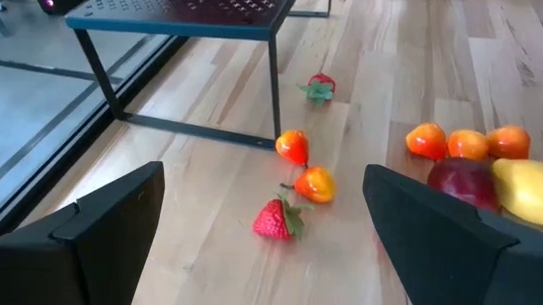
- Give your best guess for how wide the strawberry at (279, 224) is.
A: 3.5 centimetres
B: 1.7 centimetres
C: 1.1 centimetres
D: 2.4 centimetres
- A
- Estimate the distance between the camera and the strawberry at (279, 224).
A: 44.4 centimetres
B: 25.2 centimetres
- B
